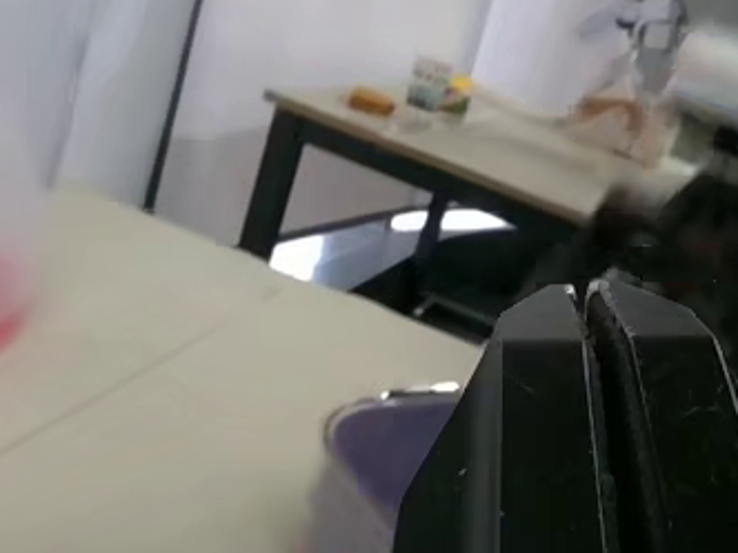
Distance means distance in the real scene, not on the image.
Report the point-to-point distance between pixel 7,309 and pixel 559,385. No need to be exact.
47 centimetres
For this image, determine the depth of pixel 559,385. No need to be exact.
7 centimetres
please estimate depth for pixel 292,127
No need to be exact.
133 centimetres
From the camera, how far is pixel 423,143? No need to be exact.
131 centimetres
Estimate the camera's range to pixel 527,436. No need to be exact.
7 centimetres
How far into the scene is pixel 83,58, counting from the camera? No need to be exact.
47 centimetres
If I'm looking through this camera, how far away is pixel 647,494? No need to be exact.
6 centimetres
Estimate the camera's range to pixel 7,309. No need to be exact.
50 centimetres
